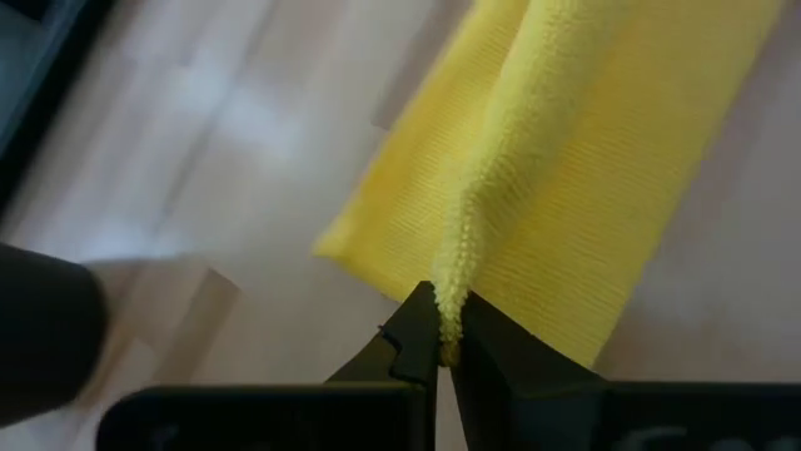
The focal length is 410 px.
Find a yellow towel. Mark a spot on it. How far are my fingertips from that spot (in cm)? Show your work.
Where the fingertips would meet: at (441, 300), depth ≈ 11.0 cm
Yellow towel: at (643, 58), depth ≈ 13.9 cm
Forward = object depth - fingertip depth = 13.9 - 11.0 = 2.9 cm
Right of the fingertips ≈ 7.3 cm
Down from the fingertips ≈ -7.8 cm
Distance = sqrt(forward^2 + right^2 + down^2) = sqrt(2.9^2 + 7.3^2 + (-7.8)^2) = 11.1 cm
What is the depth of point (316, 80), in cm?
19.9
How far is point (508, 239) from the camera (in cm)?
13.3
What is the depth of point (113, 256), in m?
0.228
